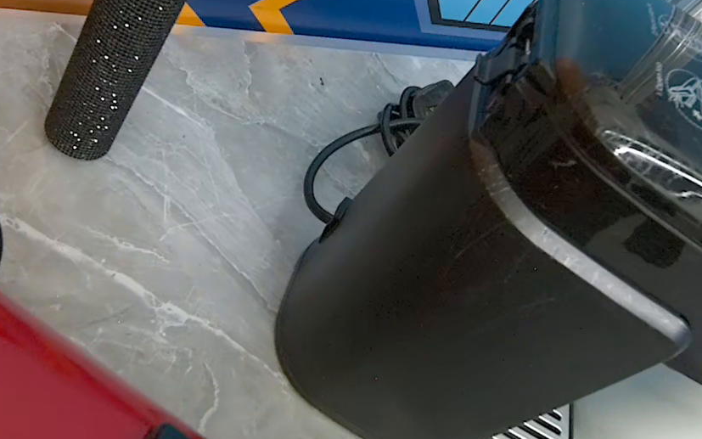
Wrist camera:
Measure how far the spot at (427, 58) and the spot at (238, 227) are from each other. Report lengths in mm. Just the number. 277
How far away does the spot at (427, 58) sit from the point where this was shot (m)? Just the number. 0.546
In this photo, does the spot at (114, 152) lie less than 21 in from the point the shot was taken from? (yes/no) yes
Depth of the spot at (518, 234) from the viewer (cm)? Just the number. 19.9
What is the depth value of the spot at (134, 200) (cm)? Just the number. 34.2
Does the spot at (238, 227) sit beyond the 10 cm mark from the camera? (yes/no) yes
